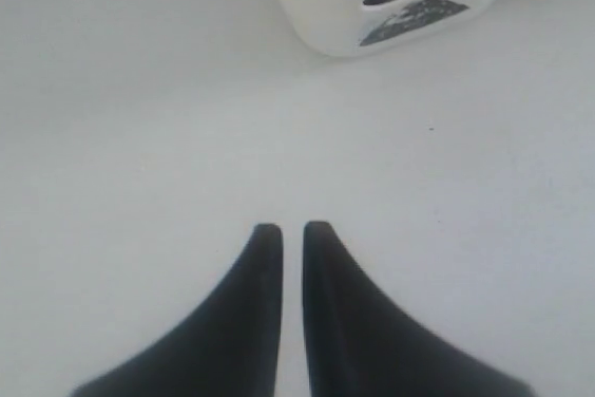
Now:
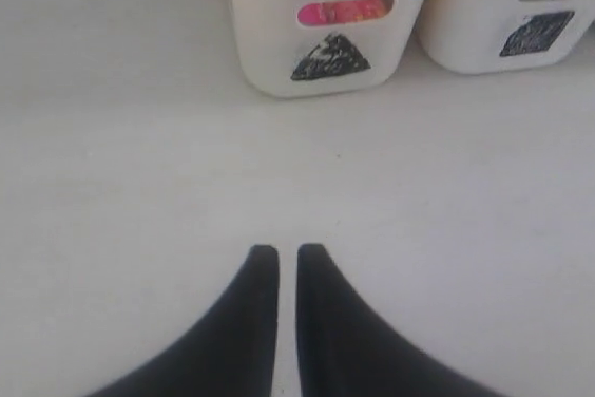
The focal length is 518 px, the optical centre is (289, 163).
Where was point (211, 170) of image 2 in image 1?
[282, 175]
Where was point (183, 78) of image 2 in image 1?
[226, 48]
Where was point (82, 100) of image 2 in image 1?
[120, 100]
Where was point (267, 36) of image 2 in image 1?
[324, 19]
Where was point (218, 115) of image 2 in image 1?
[277, 97]
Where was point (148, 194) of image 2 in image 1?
[219, 217]
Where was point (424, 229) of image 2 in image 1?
[545, 225]
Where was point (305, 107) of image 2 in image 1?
[381, 66]
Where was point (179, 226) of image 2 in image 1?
hidden
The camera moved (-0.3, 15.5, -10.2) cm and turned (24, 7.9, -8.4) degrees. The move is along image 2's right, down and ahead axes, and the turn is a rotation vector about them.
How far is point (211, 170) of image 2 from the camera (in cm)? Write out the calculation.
In image 1: (282, 175)
Lens distortion: small
With the camera's turn undone = (282, 175) rotated by (-24, -7.9, 8.4) degrees = (185, 402)
Disparity in y = 402 - 170 = 232 px
Pixels from centre = 402 - 163 = 239 px
Depth = (focal length * move down - pixels from centre * move ahead) / disparity = (518 * 15.5 - 239 * (-10.2)) / 232 = (8029 - (-2437.8)) / 232 = 10466.8 / 232 = 45.1 cm
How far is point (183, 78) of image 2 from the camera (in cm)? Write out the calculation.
In image 1: (226, 48)
Lens distortion: small
With the camera's turn undone = (226, 48) rotated by (-24, -7.9, 8.4) degrees = (154, 254)
Disparity in y = 254 - 78 = 176 px
Pixels from centre = 254 - 163 = 91 px
Depth = (focal length * move down - pixels from centre * move ahead) / disparity = (518 * 15.5 - 91 * (-10.2)) / 176 = (8029 - (-928.2)) / 176 = 8957.2 / 176 = 50.9 cm
